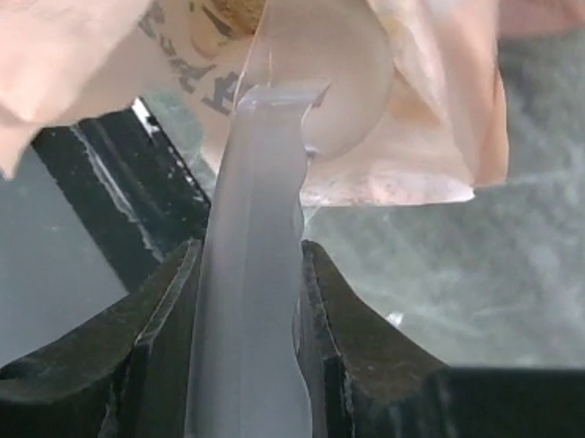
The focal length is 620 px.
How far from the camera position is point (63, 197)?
0.502 meters

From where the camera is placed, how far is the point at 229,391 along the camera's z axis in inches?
4.82

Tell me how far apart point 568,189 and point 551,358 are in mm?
103

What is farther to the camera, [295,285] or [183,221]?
[183,221]

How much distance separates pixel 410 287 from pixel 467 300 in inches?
1.38

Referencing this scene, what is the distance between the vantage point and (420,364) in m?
0.079

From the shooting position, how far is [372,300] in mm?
409

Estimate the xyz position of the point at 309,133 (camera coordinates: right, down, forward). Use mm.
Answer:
(5, -24, 169)

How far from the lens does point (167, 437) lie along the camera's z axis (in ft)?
0.313

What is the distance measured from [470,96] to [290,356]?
0.112 meters

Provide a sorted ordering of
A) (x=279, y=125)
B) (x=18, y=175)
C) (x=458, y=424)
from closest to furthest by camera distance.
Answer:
1. (x=458, y=424)
2. (x=279, y=125)
3. (x=18, y=175)

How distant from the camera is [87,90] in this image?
0.146 meters

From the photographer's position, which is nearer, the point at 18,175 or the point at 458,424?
the point at 458,424

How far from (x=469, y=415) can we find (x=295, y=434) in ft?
0.297

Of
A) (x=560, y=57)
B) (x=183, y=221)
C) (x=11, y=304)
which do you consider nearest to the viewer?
(x=560, y=57)

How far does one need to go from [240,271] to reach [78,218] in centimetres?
40.2

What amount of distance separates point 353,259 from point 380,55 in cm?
23.9

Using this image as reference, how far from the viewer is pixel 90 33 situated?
0.485 ft

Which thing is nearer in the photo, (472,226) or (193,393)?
(193,393)

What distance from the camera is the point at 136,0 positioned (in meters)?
0.153

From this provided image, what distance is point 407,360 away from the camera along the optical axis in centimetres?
8.1

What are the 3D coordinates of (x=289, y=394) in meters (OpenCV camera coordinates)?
(-0.001, 0.034, 0.122)

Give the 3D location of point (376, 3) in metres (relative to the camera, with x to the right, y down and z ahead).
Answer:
(0.023, -0.060, 0.170)
